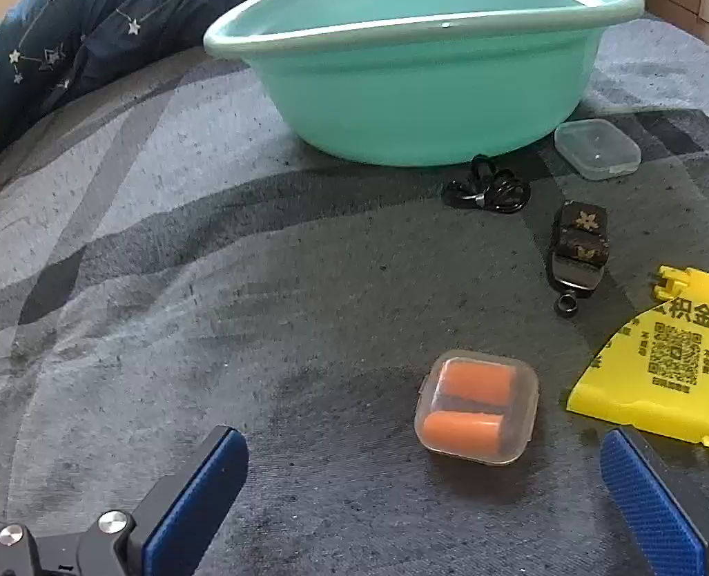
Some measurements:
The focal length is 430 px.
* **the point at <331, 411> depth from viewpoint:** 14.2 cm
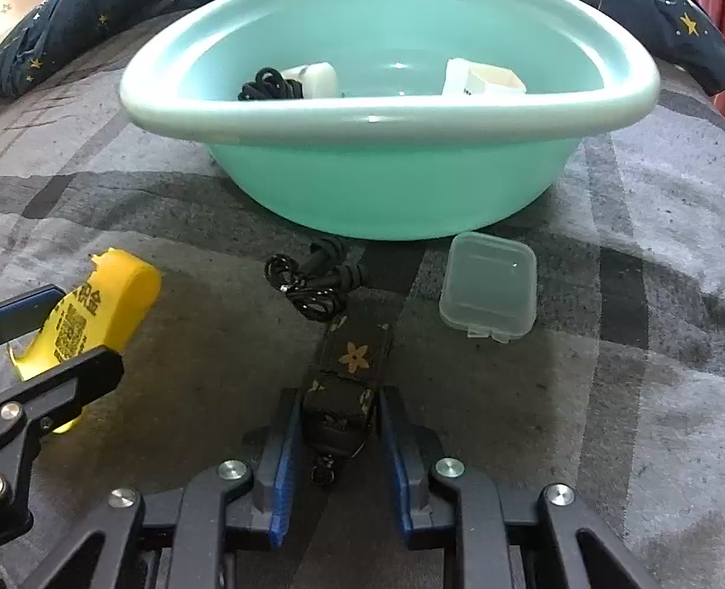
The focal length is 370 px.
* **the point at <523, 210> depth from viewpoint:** 17.6 cm
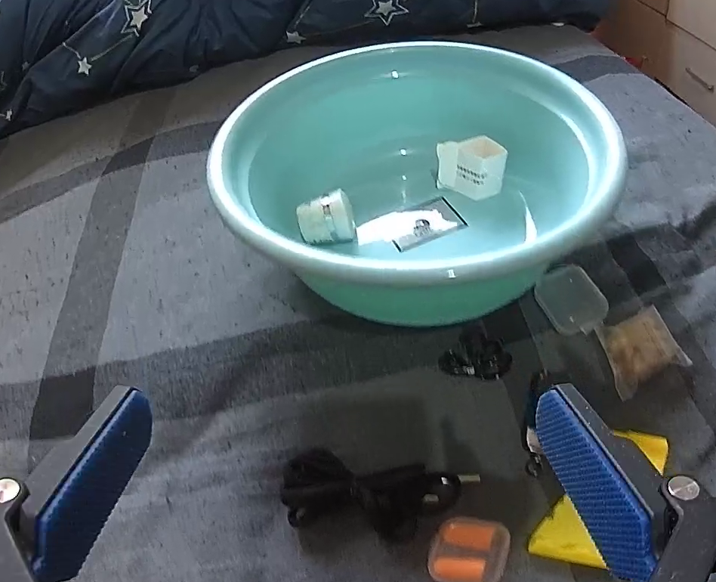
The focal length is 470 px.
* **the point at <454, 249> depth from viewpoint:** 33.1 cm
